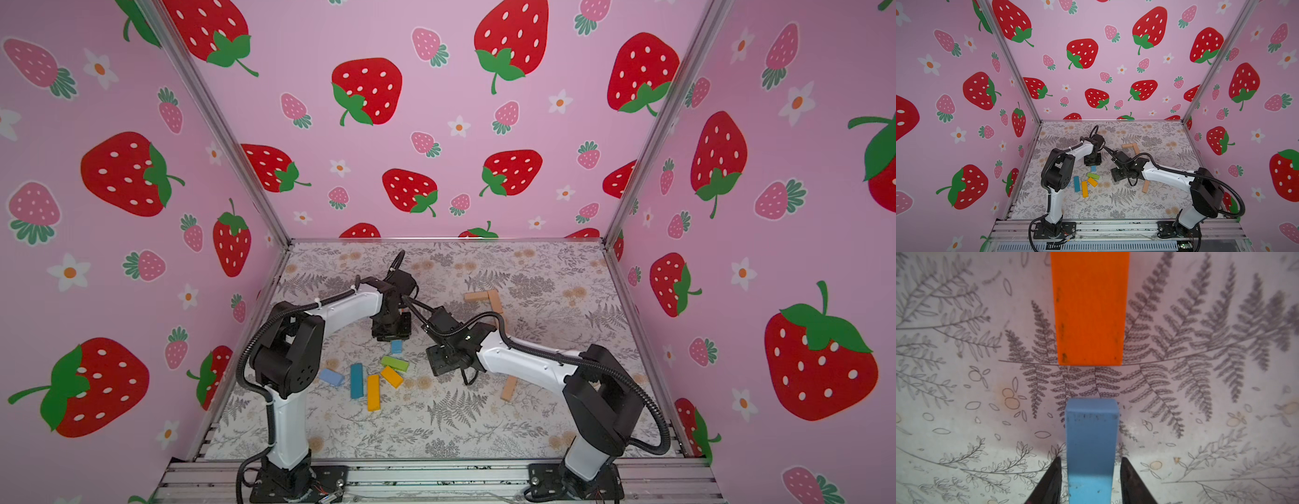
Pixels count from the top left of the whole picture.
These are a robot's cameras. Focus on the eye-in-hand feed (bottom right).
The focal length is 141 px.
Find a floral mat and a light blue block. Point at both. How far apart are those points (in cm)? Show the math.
Floral mat: pixel (961, 387), depth ≈ 8.0 cm
Light blue block: pixel (1092, 437), depth ≈ 7.4 cm
Gap in the image plane ≈ 7.8 cm
Depth gap = 8.0 - 7.4 = 0.6 cm
Distance = √(gap in the image plane² + depth gap²) = √(7.8² + 0.6²) = 7.8 cm
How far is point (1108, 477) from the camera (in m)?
0.083
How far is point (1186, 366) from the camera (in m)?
0.076
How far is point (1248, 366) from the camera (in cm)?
7.6
